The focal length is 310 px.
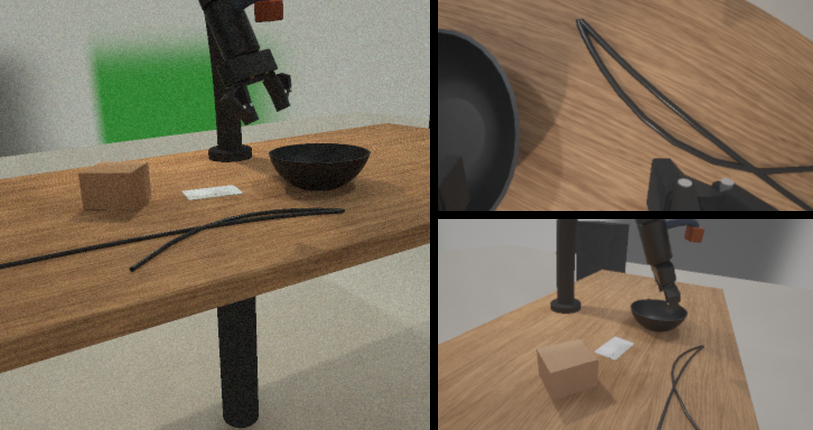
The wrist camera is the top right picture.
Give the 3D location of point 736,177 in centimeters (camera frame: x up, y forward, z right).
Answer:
(-5.6, 23.5, 9.1)

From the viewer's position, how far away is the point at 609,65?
0.240 metres

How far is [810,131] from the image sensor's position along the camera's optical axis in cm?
24.2

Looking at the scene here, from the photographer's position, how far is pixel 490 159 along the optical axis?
0.734 feet

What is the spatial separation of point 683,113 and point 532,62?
0.125 metres

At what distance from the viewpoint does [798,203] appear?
0.230 m

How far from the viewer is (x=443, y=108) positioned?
0.228 metres

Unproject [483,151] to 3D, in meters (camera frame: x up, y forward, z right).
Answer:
(-0.035, 0.226, -0.114)

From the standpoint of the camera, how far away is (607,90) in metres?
0.238

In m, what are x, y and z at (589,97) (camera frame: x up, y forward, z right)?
(0.006, 0.237, -0.028)

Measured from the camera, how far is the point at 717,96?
24.1 centimetres

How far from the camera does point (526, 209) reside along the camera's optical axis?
8.93 inches

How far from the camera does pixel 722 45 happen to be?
24.6cm
